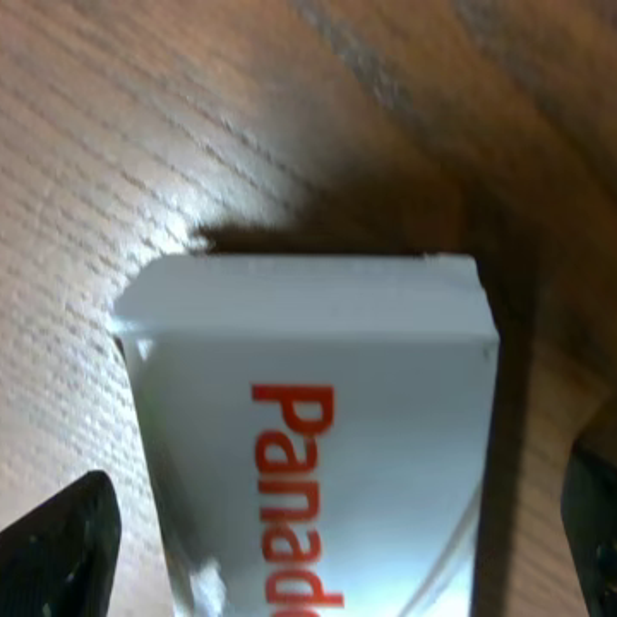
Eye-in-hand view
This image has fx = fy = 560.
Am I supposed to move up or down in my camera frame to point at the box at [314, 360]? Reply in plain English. Head up to aim at the box.
